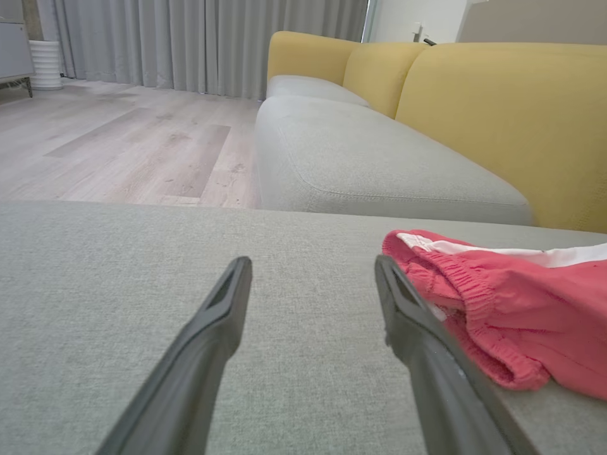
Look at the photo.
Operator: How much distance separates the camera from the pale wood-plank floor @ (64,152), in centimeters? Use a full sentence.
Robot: The pale wood-plank floor @ (64,152) is at a depth of 140.4 cm.
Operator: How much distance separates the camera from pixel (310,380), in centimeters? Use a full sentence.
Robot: Pixel (310,380) is at a depth of 17.0 cm.
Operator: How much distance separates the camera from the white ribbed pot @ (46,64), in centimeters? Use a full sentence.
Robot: The white ribbed pot @ (46,64) is at a depth of 241.5 cm.
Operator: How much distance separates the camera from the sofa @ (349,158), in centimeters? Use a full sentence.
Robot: The sofa @ (349,158) is at a depth of 64.8 cm.
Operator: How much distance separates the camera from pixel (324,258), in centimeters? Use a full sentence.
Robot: Pixel (324,258) is at a depth of 27.8 cm.
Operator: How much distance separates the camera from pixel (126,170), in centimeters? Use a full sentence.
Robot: Pixel (126,170) is at a depth of 132.1 cm.
